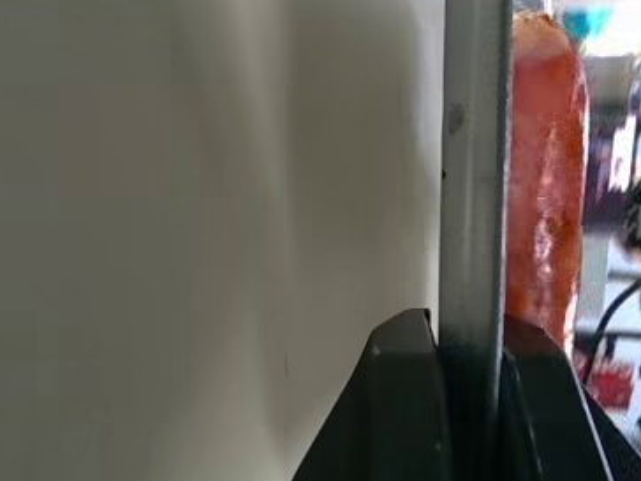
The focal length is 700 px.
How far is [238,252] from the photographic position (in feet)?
0.404

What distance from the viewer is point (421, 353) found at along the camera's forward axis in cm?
7.2

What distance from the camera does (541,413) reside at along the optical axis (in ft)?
0.209

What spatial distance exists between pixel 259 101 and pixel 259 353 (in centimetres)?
4.6

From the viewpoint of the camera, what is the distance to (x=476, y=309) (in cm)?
7.0

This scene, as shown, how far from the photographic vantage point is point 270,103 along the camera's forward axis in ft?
0.424

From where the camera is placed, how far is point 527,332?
77 millimetres

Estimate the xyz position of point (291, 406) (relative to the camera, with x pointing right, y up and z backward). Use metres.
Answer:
(-0.006, -0.034, -0.142)

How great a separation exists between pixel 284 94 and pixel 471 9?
2.66 inches

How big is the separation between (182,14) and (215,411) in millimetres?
63

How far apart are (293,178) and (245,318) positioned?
0.030 metres

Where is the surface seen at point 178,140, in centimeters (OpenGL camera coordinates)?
(-2.1, 1.5, -10.8)

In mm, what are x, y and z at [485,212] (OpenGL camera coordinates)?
(16, 3, -68)

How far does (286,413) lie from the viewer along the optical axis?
0.140 metres

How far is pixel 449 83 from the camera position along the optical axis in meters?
0.071

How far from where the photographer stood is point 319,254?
0.148 metres
